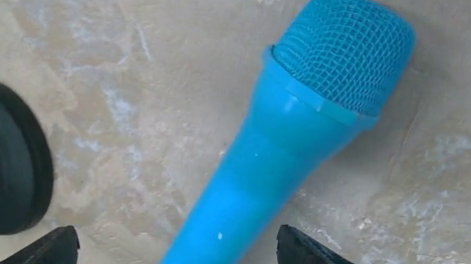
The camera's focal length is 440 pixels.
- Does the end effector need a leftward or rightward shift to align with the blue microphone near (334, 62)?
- To bring the tool in line with the blue microphone near (334, 62), nudge it right.
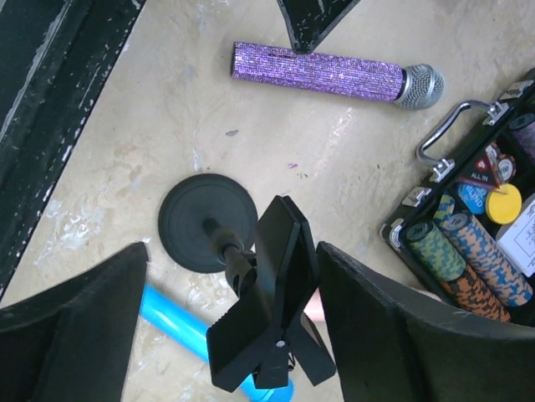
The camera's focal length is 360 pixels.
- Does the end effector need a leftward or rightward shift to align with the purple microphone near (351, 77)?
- To bring the tool in line with the purple microphone near (351, 77), nudge it right.
